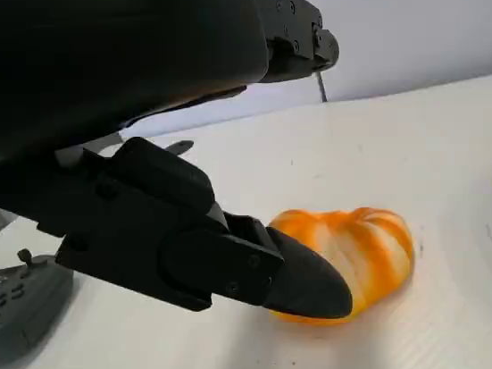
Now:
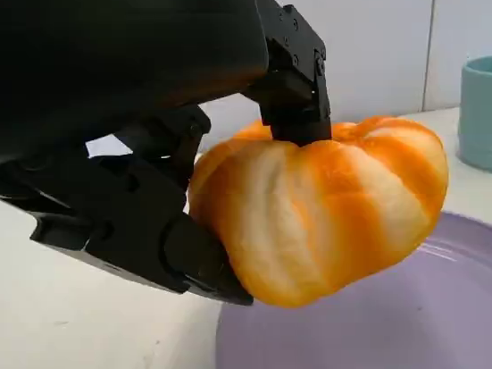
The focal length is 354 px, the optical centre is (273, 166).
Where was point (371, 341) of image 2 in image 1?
out of view
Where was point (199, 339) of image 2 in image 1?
[460, 237]
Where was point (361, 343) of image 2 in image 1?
out of view
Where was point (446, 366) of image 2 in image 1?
out of view
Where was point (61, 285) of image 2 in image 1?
[306, 203]
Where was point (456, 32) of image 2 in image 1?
out of view
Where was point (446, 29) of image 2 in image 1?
out of view
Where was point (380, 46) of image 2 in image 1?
out of view
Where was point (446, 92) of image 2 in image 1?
out of view
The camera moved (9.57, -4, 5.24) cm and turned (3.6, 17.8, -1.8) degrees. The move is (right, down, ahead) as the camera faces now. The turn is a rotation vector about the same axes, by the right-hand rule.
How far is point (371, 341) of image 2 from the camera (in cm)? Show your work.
Same point in image 1: out of view, so can't triangulate
Estimated depth ≈ 19.7 cm
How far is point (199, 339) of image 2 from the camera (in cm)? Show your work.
Same point in image 1: (460, 237)
Lens distortion: small
Corrected for the turn = (460, 237) rotated by (-3.6, -17.8, 1.8) degrees = (335, 256)
Parallax in x = 335 − 199 = 136 px
Pixels from centre = 335 − 273 = 62 px
Depth = (focal length × move right − pixels from centre × move ahead) ÷ parallax = (354 × 9.57 − 62 × 5.24) ÷ 136 = (3387.78 − 324.88) ÷ 136 = 3062.9 ÷ 136 = 22.5 cm
